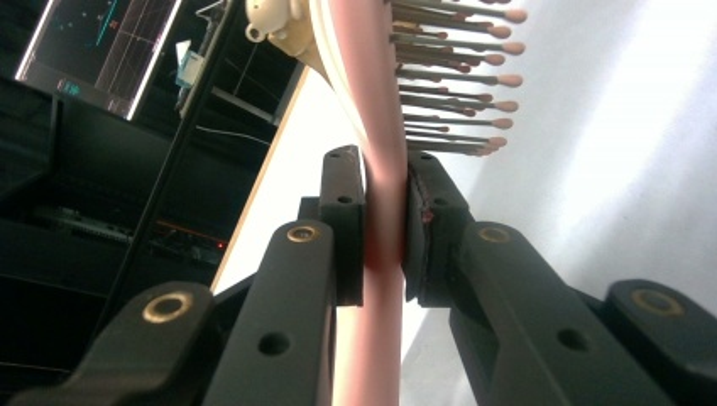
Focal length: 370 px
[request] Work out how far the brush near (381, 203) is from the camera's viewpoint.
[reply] 98 millimeters
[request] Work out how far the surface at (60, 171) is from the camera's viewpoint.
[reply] 1570 millimeters
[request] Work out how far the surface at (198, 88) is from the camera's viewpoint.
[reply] 1079 millimeters
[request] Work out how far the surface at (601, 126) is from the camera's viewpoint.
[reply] 123 millimeters
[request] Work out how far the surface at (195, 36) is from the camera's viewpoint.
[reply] 1461 millimeters
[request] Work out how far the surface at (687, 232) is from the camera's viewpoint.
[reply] 95 millimeters
